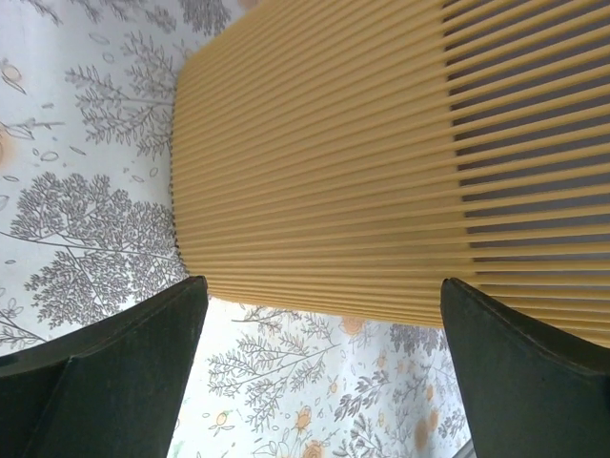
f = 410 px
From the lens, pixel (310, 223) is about 19.8 centimeters away.
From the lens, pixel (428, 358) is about 54.9 centimeters away.
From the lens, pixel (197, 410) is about 27.9 centimeters away.
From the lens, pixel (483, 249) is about 14.4 centimeters away.
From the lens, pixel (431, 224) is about 15.7 centimeters away.
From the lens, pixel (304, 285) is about 21.2 centimeters away.
